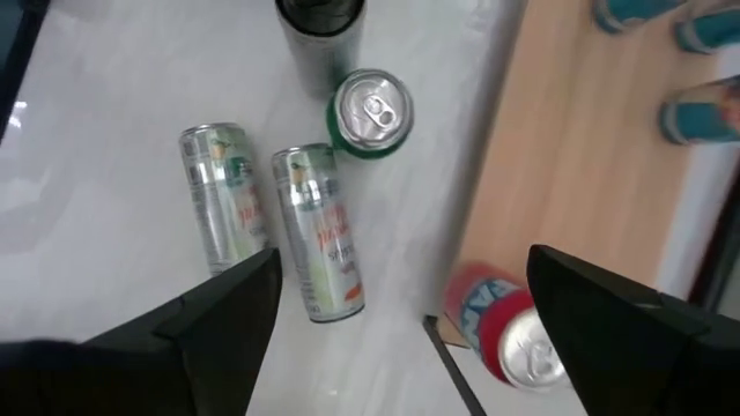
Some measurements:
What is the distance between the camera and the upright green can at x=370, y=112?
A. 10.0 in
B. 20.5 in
A. 10.0 in
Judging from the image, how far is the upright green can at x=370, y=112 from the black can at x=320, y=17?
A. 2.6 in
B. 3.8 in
A. 2.6 in
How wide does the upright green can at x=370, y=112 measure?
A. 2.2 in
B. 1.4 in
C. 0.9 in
A. 2.2 in
